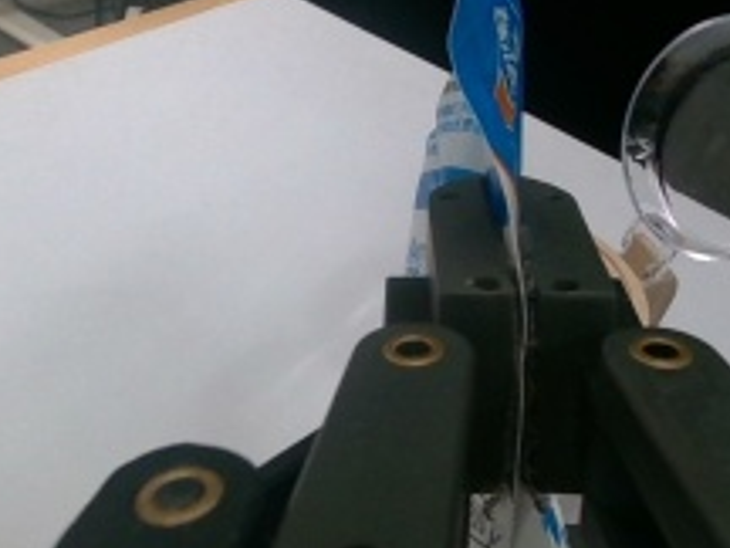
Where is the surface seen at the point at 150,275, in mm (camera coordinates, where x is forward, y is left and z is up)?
(347, 96, 0)

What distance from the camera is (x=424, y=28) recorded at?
4.642 ft

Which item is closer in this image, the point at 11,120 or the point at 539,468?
the point at 539,468

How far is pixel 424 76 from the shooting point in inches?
20.57

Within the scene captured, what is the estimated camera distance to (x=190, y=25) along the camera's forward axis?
0.520 metres

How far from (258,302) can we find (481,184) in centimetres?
24.0

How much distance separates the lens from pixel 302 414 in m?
0.305

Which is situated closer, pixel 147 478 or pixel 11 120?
pixel 147 478

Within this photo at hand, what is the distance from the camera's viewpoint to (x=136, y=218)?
37.3cm

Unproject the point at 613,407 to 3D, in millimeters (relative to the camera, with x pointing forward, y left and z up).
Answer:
(72, -25, -13)

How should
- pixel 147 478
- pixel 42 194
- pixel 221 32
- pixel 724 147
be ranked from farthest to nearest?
1. pixel 221 32
2. pixel 42 194
3. pixel 724 147
4. pixel 147 478

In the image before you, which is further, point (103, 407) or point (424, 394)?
point (103, 407)

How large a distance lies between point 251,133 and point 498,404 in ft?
1.232

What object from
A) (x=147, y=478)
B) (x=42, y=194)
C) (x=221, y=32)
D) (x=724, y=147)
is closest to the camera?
(x=147, y=478)

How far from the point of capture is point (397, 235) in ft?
1.292

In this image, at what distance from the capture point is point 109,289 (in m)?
0.338

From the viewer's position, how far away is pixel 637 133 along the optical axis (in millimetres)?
256

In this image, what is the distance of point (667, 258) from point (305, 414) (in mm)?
155

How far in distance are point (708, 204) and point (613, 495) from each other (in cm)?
19.7

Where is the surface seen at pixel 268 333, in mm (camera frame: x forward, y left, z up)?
(333, 41, -26)

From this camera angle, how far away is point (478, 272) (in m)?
0.089

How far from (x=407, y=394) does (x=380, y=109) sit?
0.427 meters

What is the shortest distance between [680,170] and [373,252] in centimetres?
17.0
